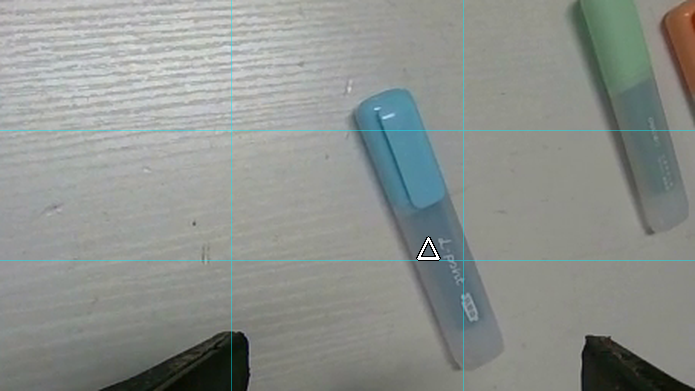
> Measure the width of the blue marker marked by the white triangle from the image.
approx. 0.9in
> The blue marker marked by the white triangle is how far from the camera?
approx. 9.4in
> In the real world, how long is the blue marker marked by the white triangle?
approx. 4.7in
